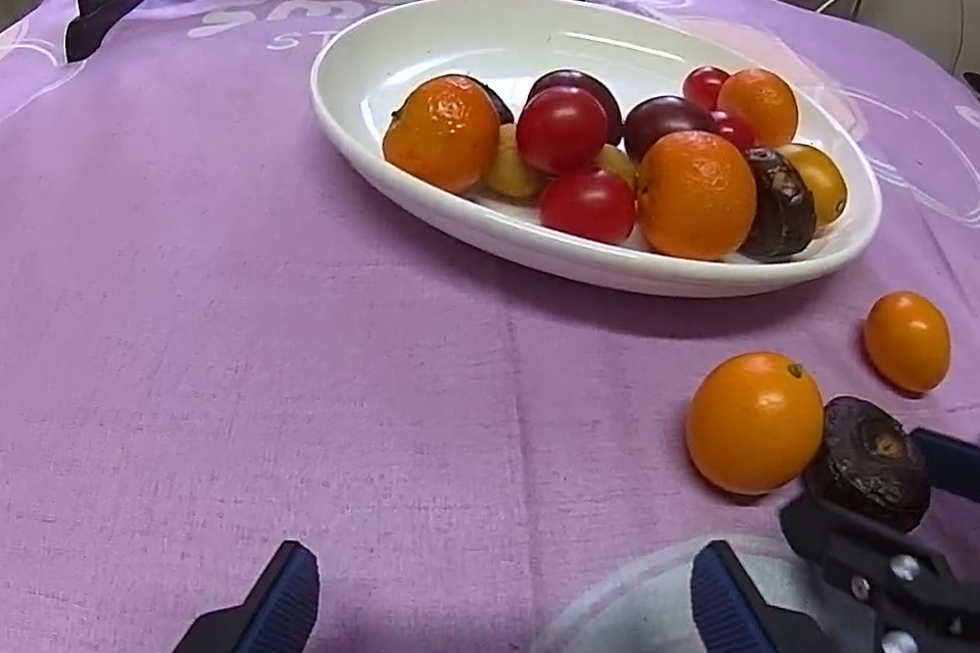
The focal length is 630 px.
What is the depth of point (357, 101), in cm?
24.7
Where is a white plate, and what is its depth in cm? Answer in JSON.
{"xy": [503, 41], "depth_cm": 30.9}
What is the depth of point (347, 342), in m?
0.183
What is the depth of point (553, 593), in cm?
14.6
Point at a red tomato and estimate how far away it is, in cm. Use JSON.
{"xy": [589, 202], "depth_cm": 19.0}
